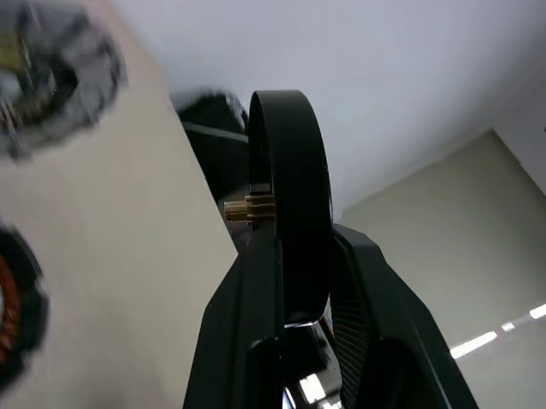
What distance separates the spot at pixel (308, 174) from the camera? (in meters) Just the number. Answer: 0.088
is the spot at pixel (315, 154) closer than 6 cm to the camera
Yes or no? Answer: no
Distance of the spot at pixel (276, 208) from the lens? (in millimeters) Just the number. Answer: 85
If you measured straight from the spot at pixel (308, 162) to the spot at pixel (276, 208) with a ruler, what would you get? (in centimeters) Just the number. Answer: 1.5
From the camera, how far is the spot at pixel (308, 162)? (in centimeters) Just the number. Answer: 8.9
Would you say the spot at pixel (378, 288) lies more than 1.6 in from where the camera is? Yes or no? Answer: yes
